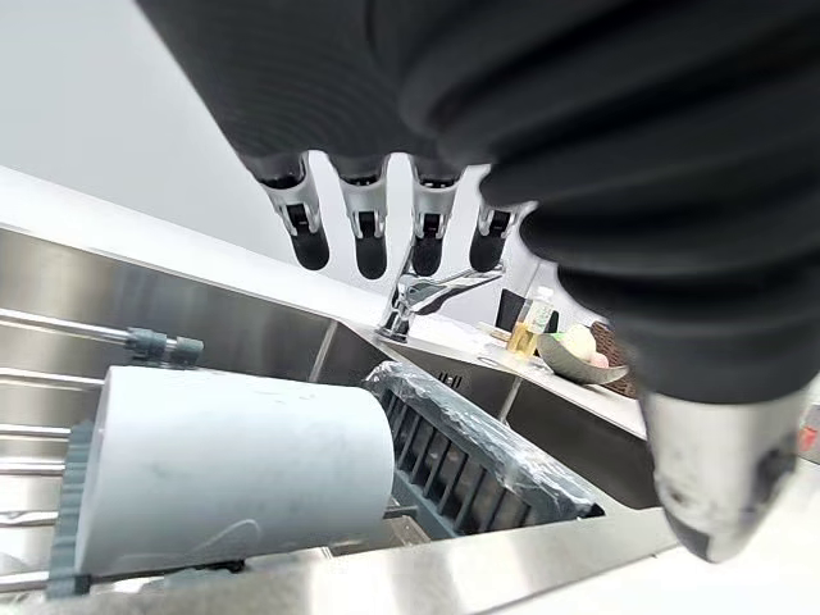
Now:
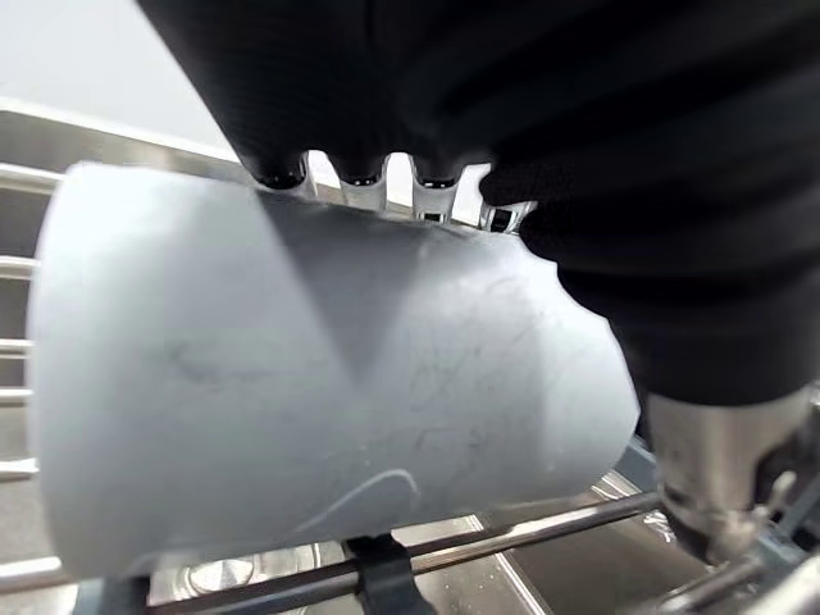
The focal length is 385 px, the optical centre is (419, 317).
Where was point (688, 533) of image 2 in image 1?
on the gripper
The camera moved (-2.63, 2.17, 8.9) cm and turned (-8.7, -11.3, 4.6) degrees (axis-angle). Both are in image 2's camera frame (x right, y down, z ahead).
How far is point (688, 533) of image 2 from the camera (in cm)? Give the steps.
In image 1: it moves with the camera, so can't triangulate
Estimated depth ≈ 8.8 cm
